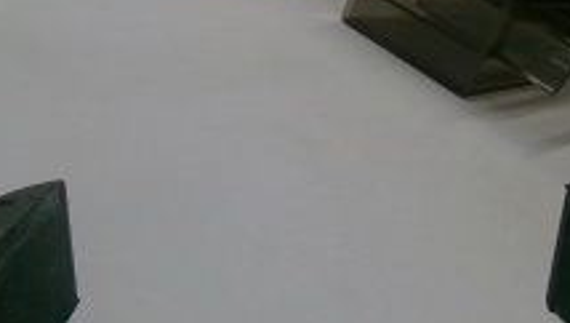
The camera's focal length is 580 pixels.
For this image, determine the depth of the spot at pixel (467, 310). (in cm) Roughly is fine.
Approximately 23 centimeters
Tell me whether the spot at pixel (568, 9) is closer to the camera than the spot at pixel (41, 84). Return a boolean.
False
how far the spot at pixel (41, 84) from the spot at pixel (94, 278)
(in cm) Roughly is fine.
Approximately 14 centimeters
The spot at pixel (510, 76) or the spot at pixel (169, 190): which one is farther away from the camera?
The spot at pixel (510, 76)
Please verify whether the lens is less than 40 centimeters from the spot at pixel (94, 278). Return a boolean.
True
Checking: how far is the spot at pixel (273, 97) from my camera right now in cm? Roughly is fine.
Approximately 36 centimeters
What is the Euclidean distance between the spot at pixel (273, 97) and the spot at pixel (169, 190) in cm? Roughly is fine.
Approximately 13 centimeters
